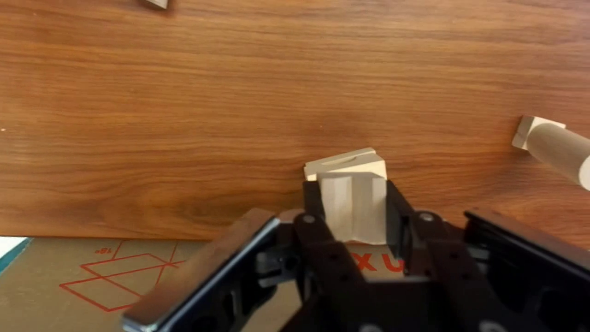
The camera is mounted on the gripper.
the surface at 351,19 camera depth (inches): 10.7
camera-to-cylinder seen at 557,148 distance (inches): 10.3
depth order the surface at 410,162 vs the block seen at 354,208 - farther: surface at 410,162
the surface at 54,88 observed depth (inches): 10.8
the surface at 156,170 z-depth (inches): 11.7
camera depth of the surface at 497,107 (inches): 11.7
